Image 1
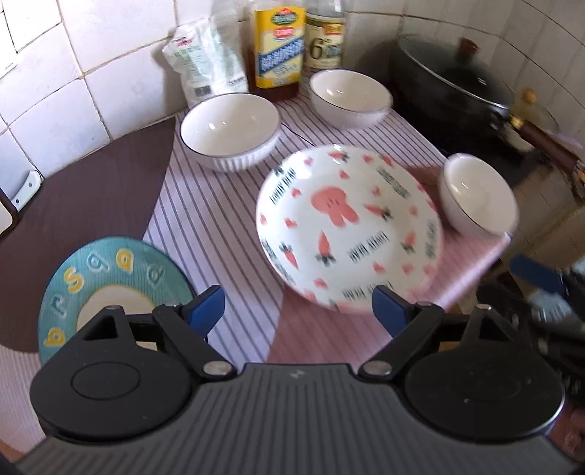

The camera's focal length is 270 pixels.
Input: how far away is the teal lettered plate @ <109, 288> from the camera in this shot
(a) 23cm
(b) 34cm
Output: a
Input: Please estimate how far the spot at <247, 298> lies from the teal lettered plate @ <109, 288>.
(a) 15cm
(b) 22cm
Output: a
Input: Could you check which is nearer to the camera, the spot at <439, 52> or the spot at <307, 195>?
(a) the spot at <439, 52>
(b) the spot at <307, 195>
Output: b
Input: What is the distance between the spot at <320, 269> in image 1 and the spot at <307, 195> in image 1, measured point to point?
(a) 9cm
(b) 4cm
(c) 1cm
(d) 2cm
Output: a
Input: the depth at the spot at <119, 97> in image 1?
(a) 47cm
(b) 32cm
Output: b
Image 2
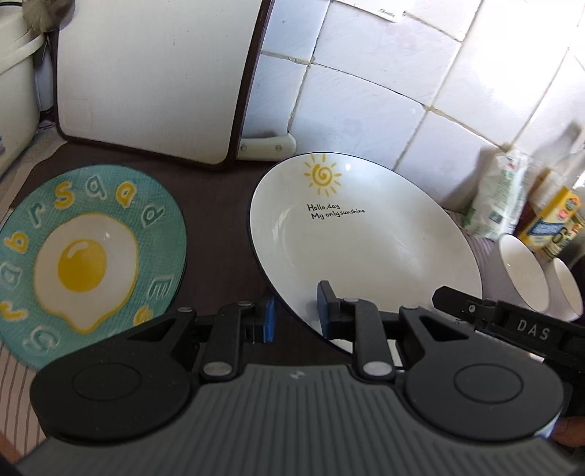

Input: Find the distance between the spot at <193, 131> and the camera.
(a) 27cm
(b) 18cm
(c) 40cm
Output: a
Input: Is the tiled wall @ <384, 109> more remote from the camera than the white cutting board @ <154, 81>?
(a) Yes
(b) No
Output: a
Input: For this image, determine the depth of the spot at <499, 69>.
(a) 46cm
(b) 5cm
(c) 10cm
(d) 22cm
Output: d
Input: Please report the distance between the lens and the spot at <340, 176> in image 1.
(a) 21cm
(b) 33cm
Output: b
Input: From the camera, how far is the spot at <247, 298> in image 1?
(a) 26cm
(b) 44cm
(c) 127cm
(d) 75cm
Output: a
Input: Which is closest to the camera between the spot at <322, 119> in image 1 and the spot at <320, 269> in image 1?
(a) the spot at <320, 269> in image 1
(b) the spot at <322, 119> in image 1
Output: a
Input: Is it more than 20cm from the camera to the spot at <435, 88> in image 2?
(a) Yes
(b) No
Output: a
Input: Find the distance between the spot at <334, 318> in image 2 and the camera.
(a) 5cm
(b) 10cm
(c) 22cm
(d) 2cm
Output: b
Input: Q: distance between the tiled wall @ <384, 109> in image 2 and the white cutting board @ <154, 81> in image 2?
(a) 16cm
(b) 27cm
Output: b
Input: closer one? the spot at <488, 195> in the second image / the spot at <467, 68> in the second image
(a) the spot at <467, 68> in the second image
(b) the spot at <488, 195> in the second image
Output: a
